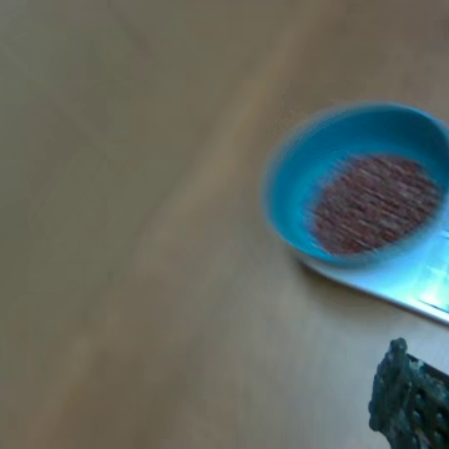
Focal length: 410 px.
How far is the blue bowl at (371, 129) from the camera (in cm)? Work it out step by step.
True size ≈ 16.2 cm
Edges: (271, 163), (445, 202)
Size in pixels = sqrt((445 - 271)^2 + (202 - 163)^2) = 178 px
Depth = focal length * true size / size in pixels = 410 * 16.2 / 178 = 37.3 cm
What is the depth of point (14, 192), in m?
0.477
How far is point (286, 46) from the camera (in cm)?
66.2
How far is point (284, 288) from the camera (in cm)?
46.0
